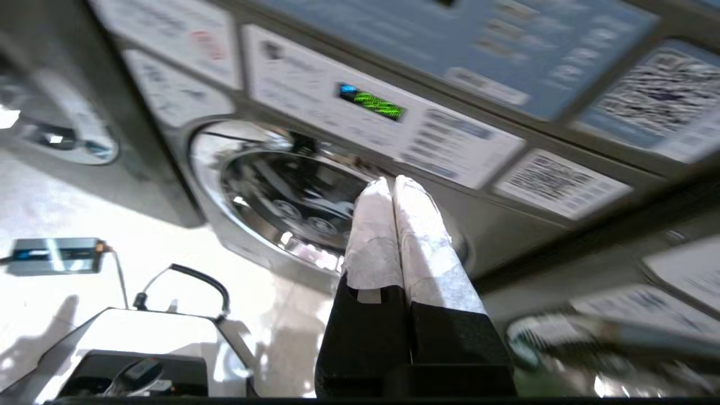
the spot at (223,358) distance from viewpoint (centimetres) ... 103.5
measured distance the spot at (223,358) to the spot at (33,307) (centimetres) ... 55.3
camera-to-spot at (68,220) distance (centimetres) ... 112.9
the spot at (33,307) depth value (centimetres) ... 102.3
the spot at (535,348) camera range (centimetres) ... 80.5
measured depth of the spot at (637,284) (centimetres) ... 45.8
